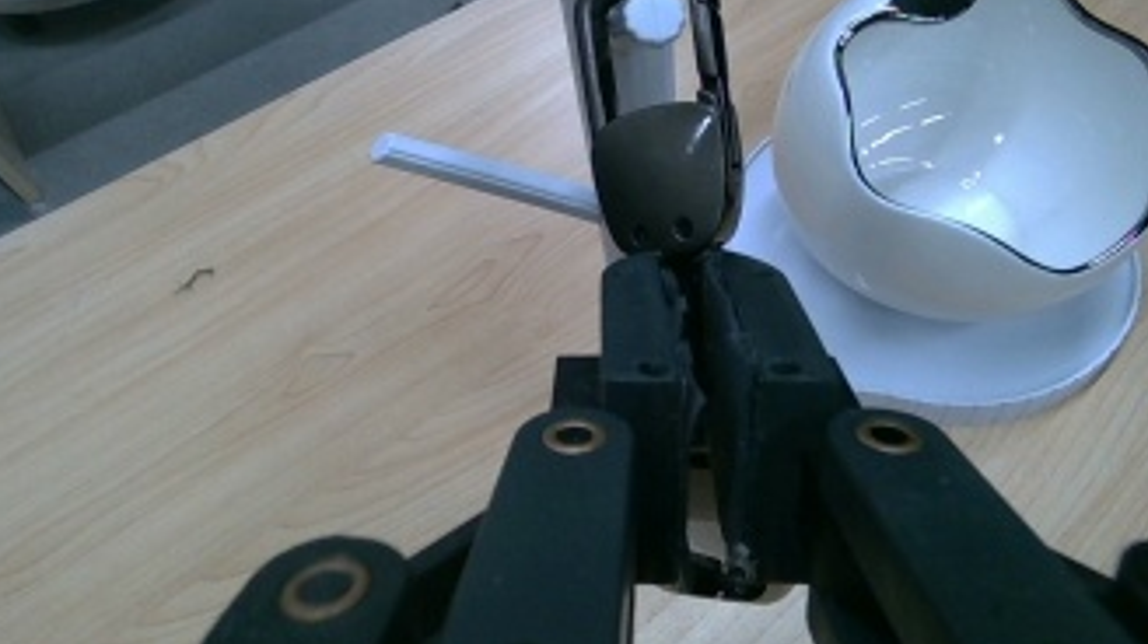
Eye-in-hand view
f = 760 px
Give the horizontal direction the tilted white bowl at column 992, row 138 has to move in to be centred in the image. left
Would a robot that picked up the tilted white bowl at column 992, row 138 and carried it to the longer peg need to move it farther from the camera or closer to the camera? closer
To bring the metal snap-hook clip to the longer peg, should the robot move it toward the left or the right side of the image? left
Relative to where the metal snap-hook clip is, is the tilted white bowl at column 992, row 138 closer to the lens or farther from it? farther
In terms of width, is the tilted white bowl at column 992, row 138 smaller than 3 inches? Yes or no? no
